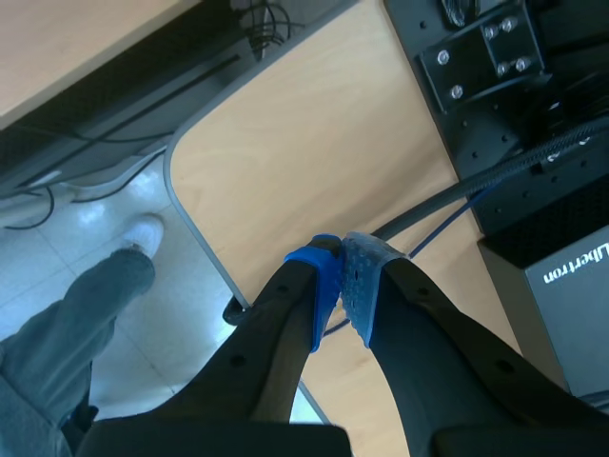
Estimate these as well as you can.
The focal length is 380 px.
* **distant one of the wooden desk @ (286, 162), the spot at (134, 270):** spot at (134, 270)
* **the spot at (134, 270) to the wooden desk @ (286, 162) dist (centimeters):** 75
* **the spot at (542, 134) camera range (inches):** 13
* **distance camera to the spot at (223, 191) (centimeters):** 34
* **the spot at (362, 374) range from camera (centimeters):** 41
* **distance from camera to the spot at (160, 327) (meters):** 1.12
